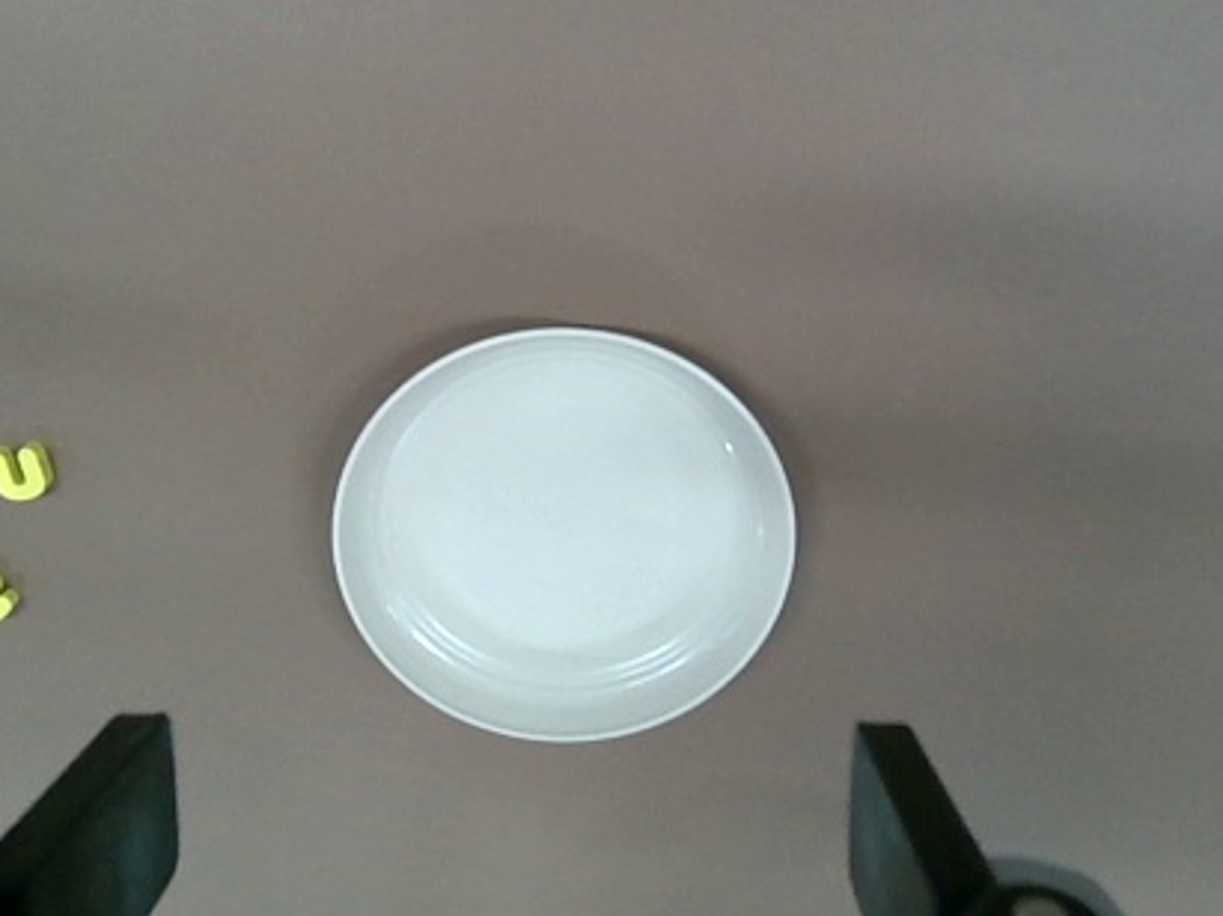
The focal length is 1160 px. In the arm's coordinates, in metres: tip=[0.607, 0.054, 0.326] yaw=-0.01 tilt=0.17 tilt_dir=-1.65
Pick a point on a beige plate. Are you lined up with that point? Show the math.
Beige plate: pixel (563, 533)
Spot straight below the gripper: (573, 251)
Offset right in the picture ≈ -0.007 m
Offset up in the picture ≈ -0.128 m
Picture right, in the arm's axes = (cos(yaw), sin(yaw)) = (cos(-0.01), sin(-0.01)) = (1.000, -0.010)
Picture up, in the arm's axes = (-sin(yaw), cos(yaw)) = (0.010, 1.000)
Move = offset right × picture right + offset up × picture up = -0.007 × (1.000, -0.010) + (-0.128) × (0.010, 1.000) = (-0.008, -0.128) m
Goal = tip + move = (0.607, 0.054) + (-0.008, -0.128) = (0.599, -0.074) m
Length of the move = √((-0.008)² + (-0.128)²) = 0.128 m
Lined up (within 0.02 m)? 0.128 ≥ 0.02, so no
